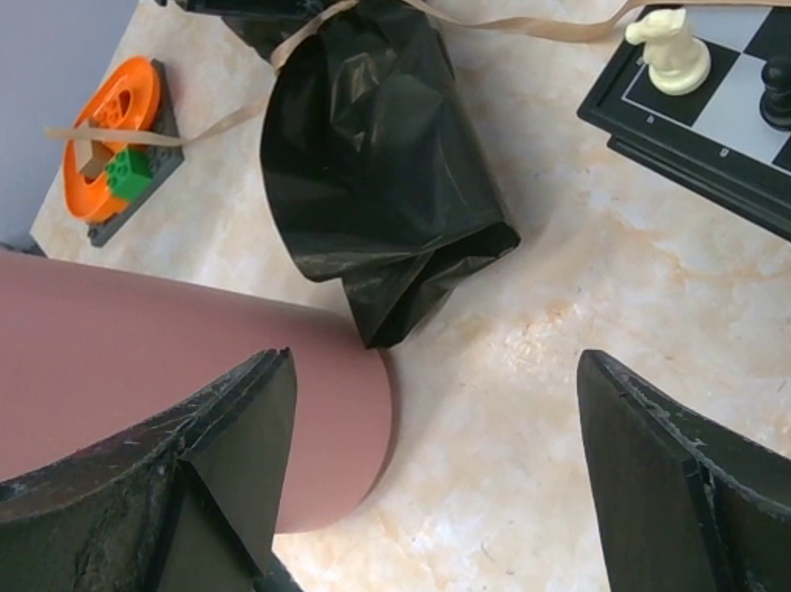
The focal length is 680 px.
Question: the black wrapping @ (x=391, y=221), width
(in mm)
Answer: 108 mm

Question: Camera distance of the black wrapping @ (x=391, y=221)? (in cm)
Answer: 31.8 cm

